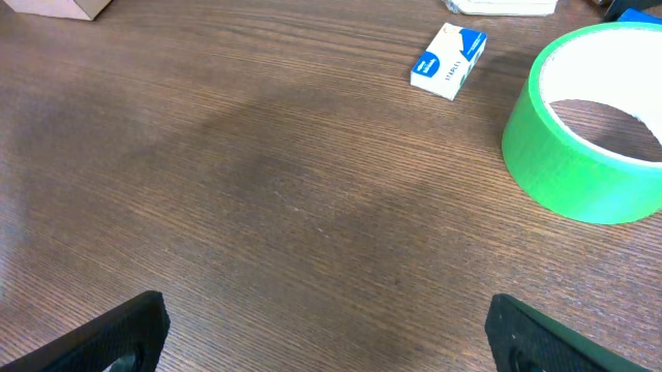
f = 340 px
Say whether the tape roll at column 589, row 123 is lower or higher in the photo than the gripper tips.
Higher
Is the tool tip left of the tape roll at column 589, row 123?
Yes
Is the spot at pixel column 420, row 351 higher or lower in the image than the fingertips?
Lower
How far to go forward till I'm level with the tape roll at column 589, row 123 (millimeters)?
125 mm
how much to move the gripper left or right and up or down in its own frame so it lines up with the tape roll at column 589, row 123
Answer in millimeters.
Right 155 mm / up 22 mm
